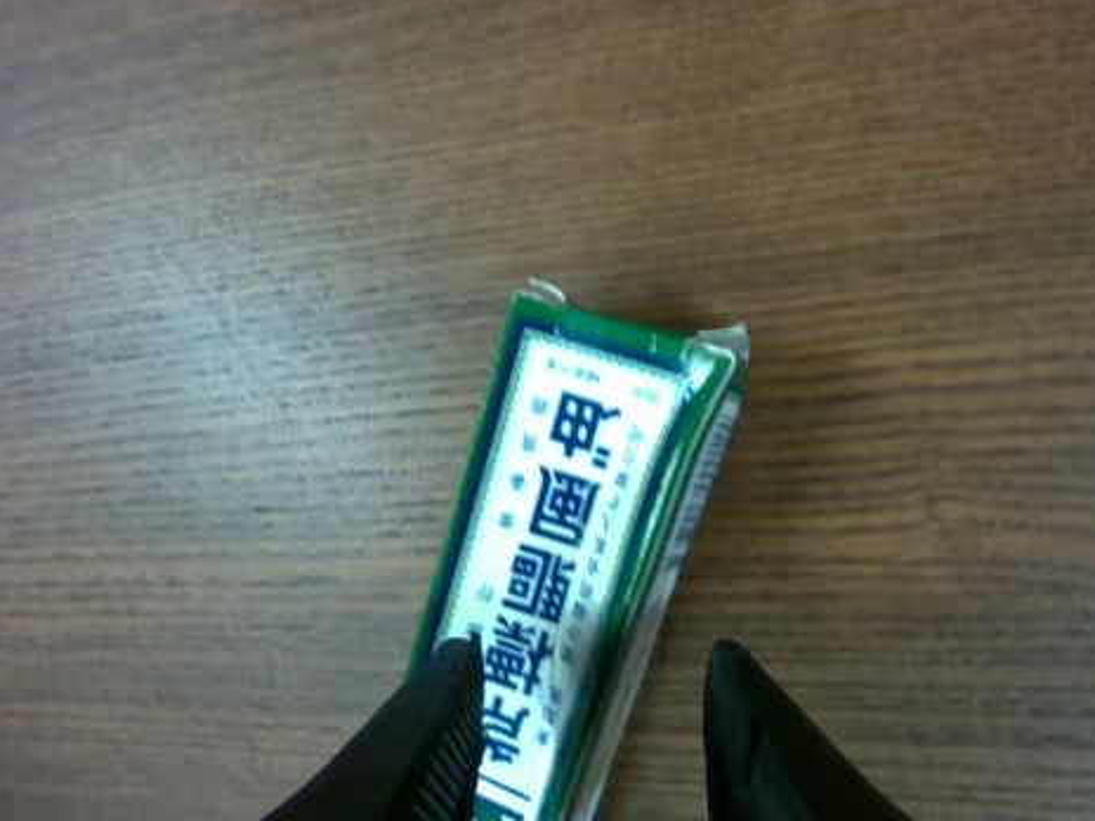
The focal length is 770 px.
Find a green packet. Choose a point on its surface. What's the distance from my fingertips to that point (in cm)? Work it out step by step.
Where the fingertips would meet: pixel (590, 675), depth ~ 9.5 cm
Green packet: pixel (612, 406), depth ~ 9.9 cm
Forward = object depth - fingertip depth = 9.9 - 9.5 = 0.4 cm
Right of the fingertips ~ 0.3 cm
Down from the fingertips ~ -3.3 cm
Distance = sqrt(forward**2 + right**2 + down**2) = sqrt(0.4**2 + 0.3**2 + (-3.3)**2) = 3.3 cm
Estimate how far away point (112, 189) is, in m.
0.155
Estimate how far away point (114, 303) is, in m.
0.154
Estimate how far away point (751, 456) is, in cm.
12.4
